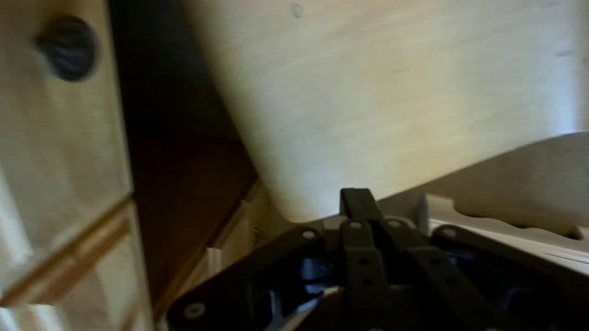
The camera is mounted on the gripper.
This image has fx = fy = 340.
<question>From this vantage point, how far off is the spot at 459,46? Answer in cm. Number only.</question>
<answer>35.9</answer>
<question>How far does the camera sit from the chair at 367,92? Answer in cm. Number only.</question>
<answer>39.8</answer>
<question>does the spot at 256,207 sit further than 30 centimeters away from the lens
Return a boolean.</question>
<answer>true</answer>
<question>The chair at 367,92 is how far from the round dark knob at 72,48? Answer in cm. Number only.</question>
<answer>30.6</answer>
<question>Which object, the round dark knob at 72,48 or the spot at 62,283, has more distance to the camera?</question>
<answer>spot at 62,283</answer>
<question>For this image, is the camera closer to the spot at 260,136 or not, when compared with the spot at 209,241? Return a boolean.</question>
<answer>true</answer>
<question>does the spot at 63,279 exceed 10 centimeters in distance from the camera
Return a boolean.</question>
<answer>true</answer>
